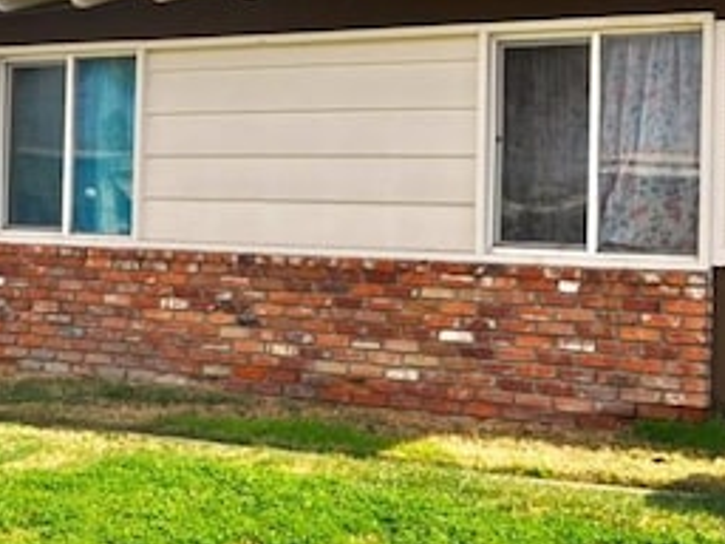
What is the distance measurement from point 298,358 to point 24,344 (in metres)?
2.33

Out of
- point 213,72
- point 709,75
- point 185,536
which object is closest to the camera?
point 185,536

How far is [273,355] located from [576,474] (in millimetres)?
2848

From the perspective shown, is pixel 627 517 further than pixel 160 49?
No

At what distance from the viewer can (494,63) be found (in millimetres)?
7995

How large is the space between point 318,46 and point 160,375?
256 centimetres

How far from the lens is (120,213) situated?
9293 millimetres

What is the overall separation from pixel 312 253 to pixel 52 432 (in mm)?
2175

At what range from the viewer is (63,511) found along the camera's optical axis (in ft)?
17.7

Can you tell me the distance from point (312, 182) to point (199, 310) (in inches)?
48.1

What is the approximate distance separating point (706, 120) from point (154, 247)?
12.9 feet

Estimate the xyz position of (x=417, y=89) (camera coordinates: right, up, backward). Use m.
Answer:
(0.36, 1.19, -8.20)

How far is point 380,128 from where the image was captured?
834 centimetres

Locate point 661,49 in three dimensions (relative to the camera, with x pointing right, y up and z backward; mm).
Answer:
(1773, 1324, -7554)

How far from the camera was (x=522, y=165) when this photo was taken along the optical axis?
7.98 meters

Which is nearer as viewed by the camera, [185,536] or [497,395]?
[185,536]

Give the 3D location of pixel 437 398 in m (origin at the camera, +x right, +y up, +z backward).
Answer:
(0.47, -0.78, -8.11)

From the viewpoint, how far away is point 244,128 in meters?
8.79

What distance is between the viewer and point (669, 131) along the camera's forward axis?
7535 mm

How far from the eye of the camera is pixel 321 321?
8.48 meters

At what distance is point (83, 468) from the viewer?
6172 mm

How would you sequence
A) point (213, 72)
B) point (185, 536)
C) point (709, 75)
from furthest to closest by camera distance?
1. point (213, 72)
2. point (709, 75)
3. point (185, 536)

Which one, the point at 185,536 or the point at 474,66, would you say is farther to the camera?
the point at 474,66
